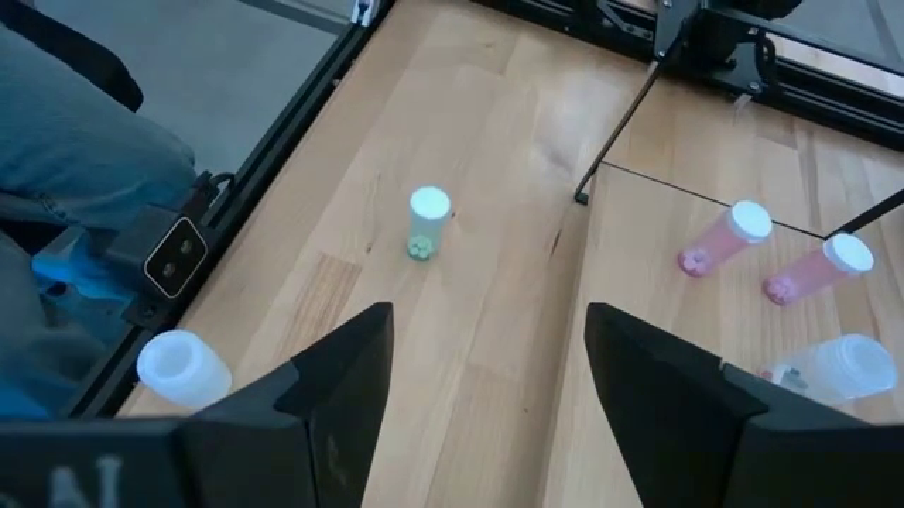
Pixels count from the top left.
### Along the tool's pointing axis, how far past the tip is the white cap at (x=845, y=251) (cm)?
17.3cm from the fingertips.

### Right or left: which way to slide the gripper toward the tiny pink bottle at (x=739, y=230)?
Right.

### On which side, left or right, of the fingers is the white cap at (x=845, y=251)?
Looks like right.

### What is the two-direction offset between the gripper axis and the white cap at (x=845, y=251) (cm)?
It's 23.8cm right and 4.4cm down in the gripper's frame.

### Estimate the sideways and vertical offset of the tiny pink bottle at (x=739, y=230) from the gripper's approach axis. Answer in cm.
The gripper should go 16.9cm right and 3.1cm down.

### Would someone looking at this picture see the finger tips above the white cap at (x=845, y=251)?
No.

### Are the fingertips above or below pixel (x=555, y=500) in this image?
In the image, the fingertips are above pixel (x=555, y=500).

